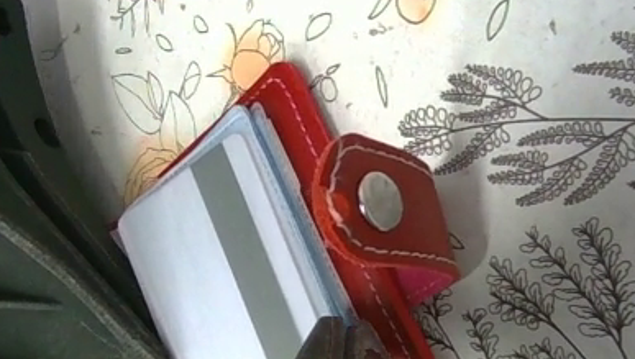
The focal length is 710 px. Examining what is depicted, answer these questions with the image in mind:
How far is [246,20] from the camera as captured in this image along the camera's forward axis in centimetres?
17.6

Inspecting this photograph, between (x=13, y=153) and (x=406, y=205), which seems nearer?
(x=406, y=205)

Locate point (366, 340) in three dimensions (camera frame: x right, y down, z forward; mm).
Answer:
(9, 29, 126)

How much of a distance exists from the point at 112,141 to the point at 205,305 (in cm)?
6.8

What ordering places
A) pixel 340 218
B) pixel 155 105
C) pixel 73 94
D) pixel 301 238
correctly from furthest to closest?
pixel 73 94, pixel 155 105, pixel 301 238, pixel 340 218

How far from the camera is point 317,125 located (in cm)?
15.8

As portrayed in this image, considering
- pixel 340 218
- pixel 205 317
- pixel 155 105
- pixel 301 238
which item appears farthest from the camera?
pixel 155 105

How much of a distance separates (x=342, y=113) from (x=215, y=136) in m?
0.031

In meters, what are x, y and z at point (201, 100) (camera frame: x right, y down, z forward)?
(-0.030, -0.020, 0.189)

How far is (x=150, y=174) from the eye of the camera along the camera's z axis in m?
0.206

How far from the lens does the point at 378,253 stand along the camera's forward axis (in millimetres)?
116

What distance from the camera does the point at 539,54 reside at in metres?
0.128

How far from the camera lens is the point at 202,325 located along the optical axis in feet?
0.583

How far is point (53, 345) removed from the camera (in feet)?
0.611

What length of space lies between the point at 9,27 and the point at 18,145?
36 mm

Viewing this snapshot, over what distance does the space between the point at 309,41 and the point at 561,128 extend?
0.063 m

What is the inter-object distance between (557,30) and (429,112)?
0.030 meters

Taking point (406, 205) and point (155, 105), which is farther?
point (155, 105)

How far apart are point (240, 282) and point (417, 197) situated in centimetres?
5.6

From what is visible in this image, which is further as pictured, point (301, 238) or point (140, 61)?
point (140, 61)

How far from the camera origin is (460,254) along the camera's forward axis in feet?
0.463

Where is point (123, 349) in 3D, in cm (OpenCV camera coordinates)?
(-5.0, 4.4, 18.2)

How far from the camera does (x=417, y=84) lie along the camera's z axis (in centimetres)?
14.5
